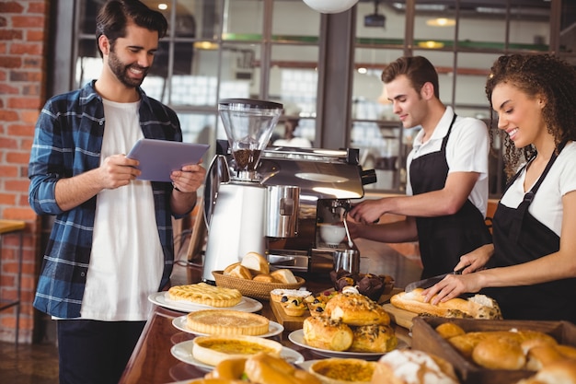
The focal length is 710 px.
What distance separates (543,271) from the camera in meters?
1.75

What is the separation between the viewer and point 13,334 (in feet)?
14.6

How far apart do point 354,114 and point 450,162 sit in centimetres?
175

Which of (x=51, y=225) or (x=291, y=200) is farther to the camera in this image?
(x=51, y=225)

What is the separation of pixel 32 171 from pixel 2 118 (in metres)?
2.55

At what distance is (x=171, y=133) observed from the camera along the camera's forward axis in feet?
7.82

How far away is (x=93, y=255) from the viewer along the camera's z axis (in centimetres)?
213

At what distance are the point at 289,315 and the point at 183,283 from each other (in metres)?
0.68

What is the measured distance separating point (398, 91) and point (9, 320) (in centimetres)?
291

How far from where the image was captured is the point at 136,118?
2281 millimetres

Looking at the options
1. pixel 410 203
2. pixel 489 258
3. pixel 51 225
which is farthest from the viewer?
pixel 51 225

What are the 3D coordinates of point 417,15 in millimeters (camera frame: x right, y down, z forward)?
(821, -1122, 4500)

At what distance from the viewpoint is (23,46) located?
4391 mm

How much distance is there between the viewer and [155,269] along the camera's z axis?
2.20 m

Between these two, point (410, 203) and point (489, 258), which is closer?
point (489, 258)

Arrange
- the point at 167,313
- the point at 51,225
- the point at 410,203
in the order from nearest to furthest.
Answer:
1. the point at 167,313
2. the point at 410,203
3. the point at 51,225

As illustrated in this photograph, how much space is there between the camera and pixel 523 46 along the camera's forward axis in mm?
4539

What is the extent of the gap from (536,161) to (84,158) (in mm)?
1327

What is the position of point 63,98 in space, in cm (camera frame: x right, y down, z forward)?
(-69, -28, 217)

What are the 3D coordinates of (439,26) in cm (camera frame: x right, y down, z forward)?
(96, -105, 451)

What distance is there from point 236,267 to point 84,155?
2.01ft

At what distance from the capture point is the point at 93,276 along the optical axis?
2.13 meters

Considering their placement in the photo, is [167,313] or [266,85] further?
[266,85]
